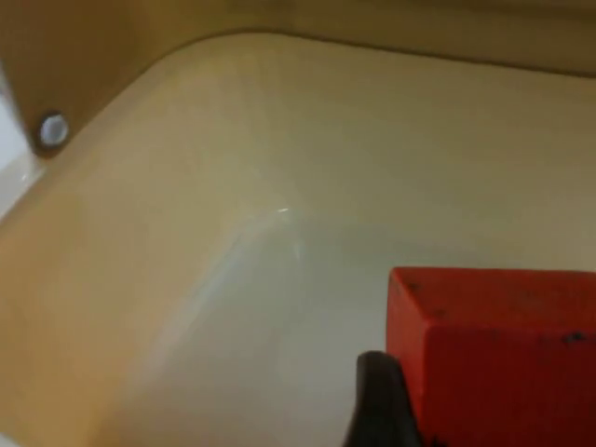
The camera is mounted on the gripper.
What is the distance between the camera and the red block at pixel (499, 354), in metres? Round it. ~0.09 m
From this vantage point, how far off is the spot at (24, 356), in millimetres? ~264 mm
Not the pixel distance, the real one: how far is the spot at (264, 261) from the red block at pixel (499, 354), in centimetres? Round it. ~28 cm
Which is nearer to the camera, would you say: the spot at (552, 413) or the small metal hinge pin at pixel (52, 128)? the spot at (552, 413)
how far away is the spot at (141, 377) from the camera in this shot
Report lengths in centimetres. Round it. ~31 cm
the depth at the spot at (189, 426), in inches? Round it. ~12 in
